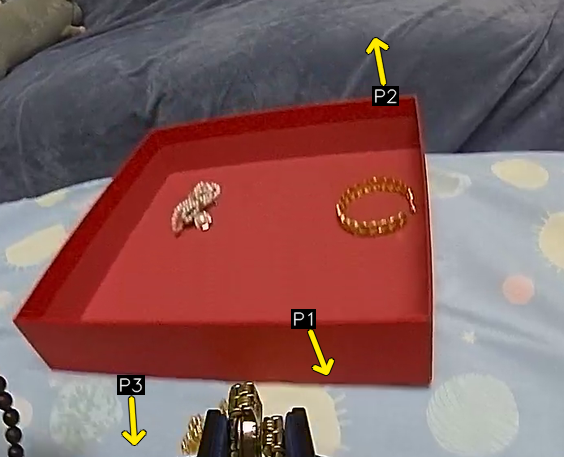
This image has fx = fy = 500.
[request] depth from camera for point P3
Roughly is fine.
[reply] 9 inches
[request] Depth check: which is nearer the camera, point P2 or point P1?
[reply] point P1
